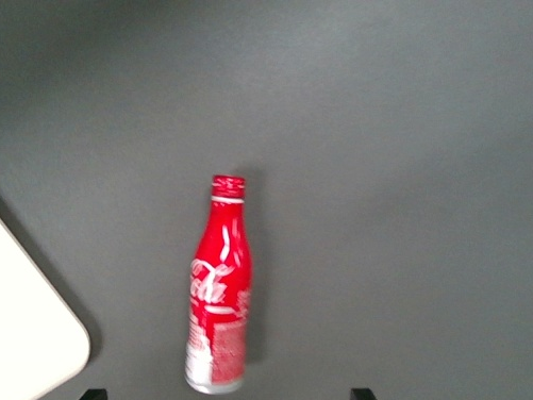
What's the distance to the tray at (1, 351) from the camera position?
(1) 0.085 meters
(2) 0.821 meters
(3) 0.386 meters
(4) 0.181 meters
3

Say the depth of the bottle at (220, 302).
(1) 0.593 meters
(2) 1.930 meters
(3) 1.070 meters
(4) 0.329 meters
4

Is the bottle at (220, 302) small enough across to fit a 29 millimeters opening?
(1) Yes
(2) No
2

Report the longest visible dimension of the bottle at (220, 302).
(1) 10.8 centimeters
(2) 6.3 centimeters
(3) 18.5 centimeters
3

